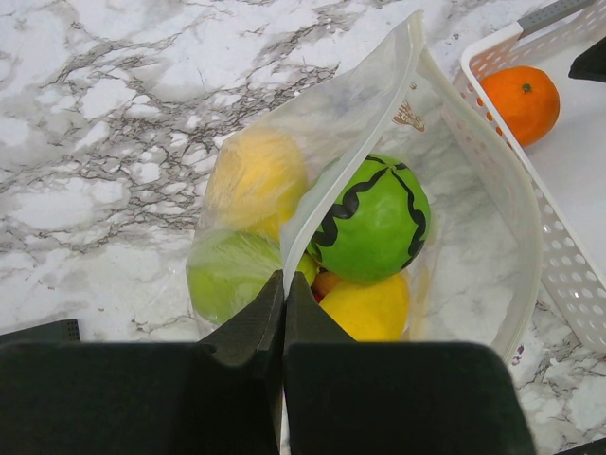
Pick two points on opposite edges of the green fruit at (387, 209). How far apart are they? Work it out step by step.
True span ≈ 7.5 cm
Edge pixels: (342, 278), (412, 173)
Span in pixels = √((412 − 342)² + (278 − 173)²) = 126 px
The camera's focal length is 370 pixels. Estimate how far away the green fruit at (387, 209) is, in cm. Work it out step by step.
Depth = focal length × true span ÷ span in pixels = 370 × 7.5 ÷ 126 = 22.0 cm
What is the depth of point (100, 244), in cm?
36.0
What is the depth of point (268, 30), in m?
0.401
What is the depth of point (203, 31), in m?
0.400
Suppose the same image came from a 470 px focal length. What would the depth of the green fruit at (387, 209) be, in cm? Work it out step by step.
Depth = focal length × true span ÷ span in pixels = 470 × 7.5 ÷ 126 = 28.0 cm
